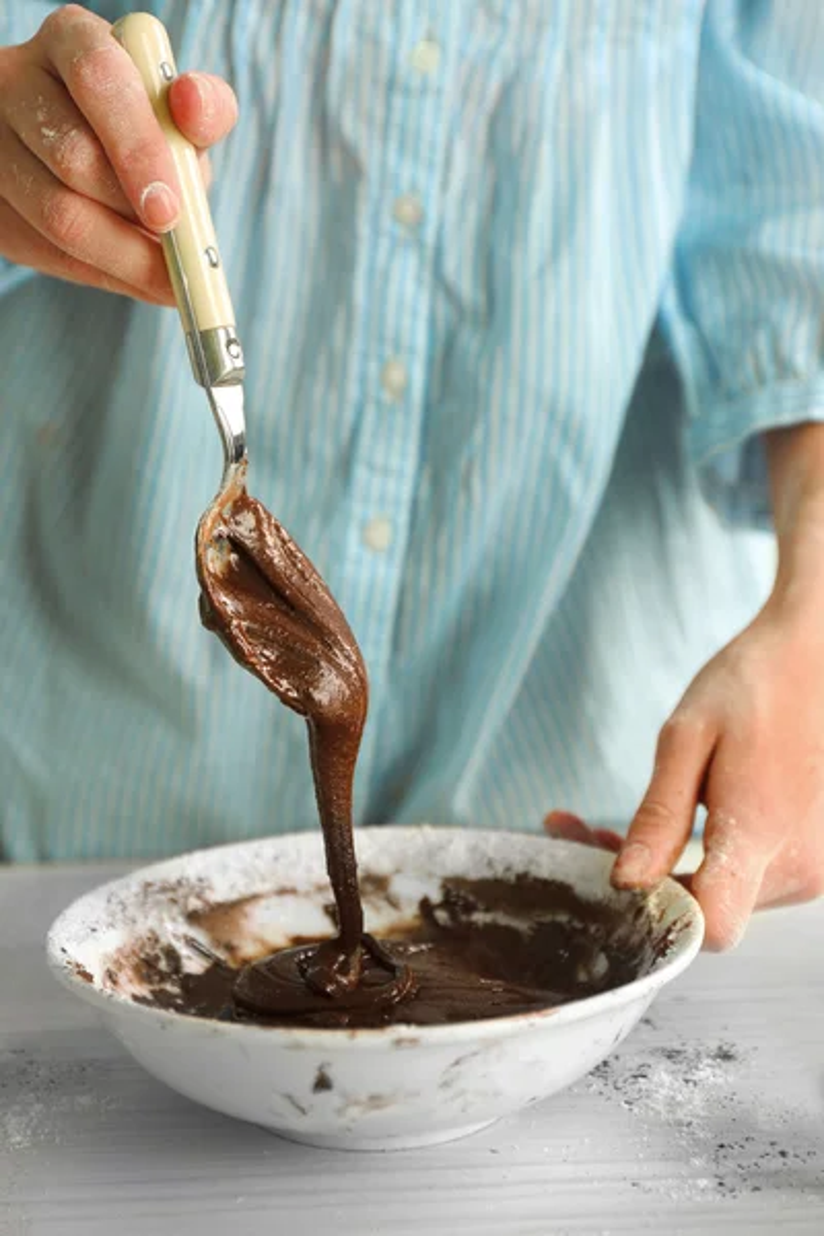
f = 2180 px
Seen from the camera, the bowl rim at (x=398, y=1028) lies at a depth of 70.6 centimetres.
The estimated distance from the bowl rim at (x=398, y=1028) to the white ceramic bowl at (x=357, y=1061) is 1.9 centimetres.
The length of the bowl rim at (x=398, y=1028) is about 21.4 centimetres.
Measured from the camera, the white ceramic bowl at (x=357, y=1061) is 71.2 centimetres away.
